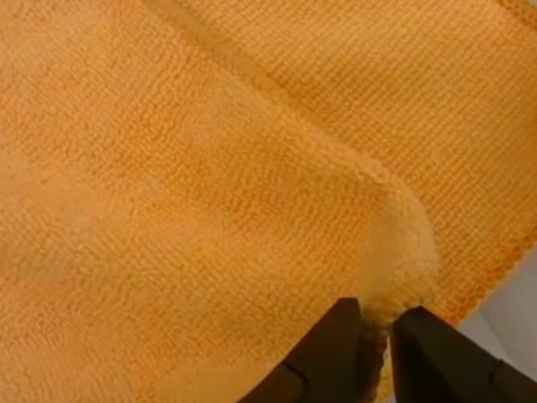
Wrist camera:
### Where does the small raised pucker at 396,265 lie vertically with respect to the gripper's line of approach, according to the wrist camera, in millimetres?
In the gripper frame, the vertical correction needed to align with the small raised pucker at 396,265 is 8 mm up.

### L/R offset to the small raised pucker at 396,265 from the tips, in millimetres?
In the left-right direction, the small raised pucker at 396,265 is displaced from the claw by 3 mm right.

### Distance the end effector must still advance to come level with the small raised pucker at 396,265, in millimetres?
To be level with the small raised pucker at 396,265, the gripper must still advance 9 mm.

